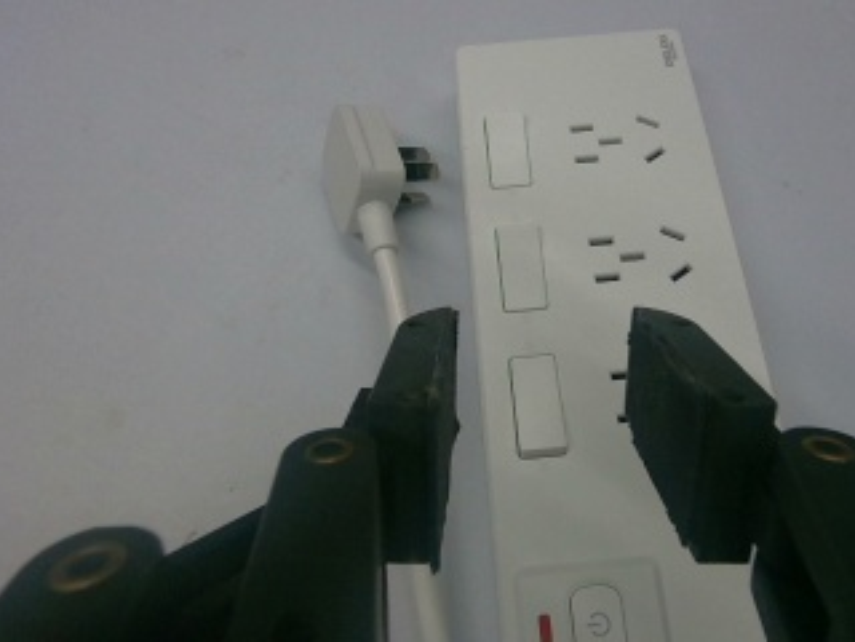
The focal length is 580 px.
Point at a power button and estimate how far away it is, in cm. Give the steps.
Position in the image: (597, 600)
Endpoints: (573, 612), (621, 612)
Size in pixels = 621 - 573 = 48 px
Real size ≈ 1.2 cm
Depth = focal length × real size / size in pixels = 580 × 1.2 / 48 = 14.5 cm
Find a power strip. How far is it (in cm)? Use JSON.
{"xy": [599, 228], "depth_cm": 18.8}
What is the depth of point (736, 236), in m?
0.214
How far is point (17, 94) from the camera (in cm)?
24.3
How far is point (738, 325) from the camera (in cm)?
17.6
